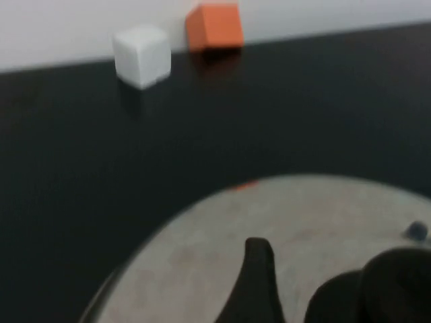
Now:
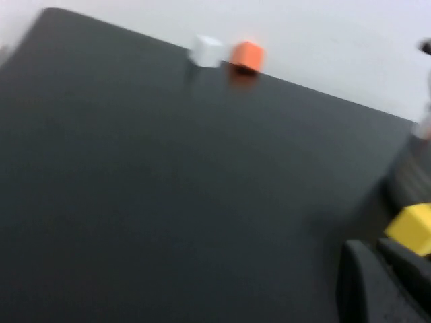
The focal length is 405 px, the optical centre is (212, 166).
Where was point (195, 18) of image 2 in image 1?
[99, 6]
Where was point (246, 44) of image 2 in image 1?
[201, 10]
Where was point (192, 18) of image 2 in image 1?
[93, 8]
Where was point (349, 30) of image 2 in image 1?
out of view
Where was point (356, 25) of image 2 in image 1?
out of view
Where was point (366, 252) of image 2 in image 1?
on the gripper
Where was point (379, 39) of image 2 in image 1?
out of view
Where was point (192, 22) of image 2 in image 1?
[98, 14]
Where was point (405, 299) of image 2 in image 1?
on the gripper
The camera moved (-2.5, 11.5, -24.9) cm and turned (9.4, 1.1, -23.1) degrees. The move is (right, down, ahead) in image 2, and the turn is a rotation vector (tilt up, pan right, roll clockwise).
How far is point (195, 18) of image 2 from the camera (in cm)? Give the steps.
Match in image 1: (99, 6)
Lens distortion: small
With the camera's turn undone = (99, 6) rotated by (-9.4, -1.1, 23.1) degrees = (153, 46)
Shift in x = 153 − 195 = -42 px
Pixels from centre = 153 − 212 = -59 px
Depth = (focal length × move right − pixels from centre × move ahead) / shift = (405 × (-2.5) − (-59) × (-24.9)) / (-42) = (-1012.5 − 1469.1) / (-42) = -2481.6 / (-42) = 59.1 cm
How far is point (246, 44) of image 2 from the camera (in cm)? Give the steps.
Match in image 1: (201, 10)
Lens distortion: small
With the camera's turn undone = (201, 10) rotated by (-9.4, -1.1, 23.1) degrees = (240, 87)
Shift in y = 87 − 44 = 43 px
Pixels from centre = 87 − 166 = -79 px
Depth = (focal length × move down − pixels from centre × move ahead) / shift = (405 × 11.5 − (-79) × (-24.9)) / 43 = (4657.5 − 1967.1) / 43 = 2690.4 / 43 = 62.6 cm
